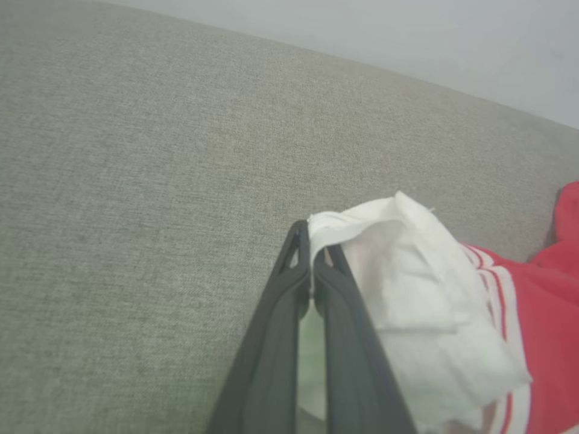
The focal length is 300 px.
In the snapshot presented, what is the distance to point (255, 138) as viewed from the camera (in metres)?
0.221

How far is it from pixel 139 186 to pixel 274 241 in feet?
0.274

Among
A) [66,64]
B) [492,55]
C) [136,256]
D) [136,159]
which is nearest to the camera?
[136,256]

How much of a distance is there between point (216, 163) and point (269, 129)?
0.056 m

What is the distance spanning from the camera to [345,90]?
0.302m

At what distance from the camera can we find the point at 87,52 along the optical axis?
0.828 ft

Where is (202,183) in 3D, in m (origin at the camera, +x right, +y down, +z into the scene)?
(-0.053, -0.021, 0.186)

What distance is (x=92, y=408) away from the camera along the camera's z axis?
123mm

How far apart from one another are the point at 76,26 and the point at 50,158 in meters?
0.190

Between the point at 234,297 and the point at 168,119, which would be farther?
the point at 168,119

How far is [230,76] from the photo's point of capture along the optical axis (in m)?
0.272

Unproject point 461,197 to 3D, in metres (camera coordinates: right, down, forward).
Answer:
(0.140, -0.016, 0.227)

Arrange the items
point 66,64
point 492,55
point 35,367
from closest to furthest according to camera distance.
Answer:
1. point 35,367
2. point 66,64
3. point 492,55

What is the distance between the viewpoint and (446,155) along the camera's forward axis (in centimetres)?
26.1

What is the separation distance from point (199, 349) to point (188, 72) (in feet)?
0.749

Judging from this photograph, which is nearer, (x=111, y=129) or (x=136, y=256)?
(x=136, y=256)

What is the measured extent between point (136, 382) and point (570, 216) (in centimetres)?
34.0

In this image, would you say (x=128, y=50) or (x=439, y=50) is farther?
(x=439, y=50)

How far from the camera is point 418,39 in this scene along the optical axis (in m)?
0.501

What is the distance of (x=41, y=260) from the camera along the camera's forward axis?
0.146m

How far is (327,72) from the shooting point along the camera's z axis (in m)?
0.323

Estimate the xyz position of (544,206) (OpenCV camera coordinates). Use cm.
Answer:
(23.6, -0.9, 24.6)
